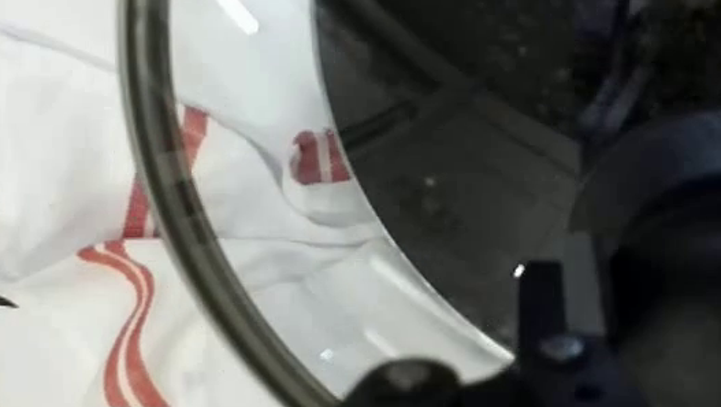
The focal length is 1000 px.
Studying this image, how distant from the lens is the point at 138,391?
54.7 centimetres

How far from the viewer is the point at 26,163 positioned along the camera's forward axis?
476mm

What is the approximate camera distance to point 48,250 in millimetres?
496

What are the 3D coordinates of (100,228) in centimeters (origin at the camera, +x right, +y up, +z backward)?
(-11.4, -1.1, -48.2)

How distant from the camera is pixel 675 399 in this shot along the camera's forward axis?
0.159 meters

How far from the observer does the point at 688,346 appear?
0.156 metres

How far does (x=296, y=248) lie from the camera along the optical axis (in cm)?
42.8

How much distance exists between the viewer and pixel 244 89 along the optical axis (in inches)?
15.66

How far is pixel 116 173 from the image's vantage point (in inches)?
18.15

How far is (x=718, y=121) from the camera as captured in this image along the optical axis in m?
0.165
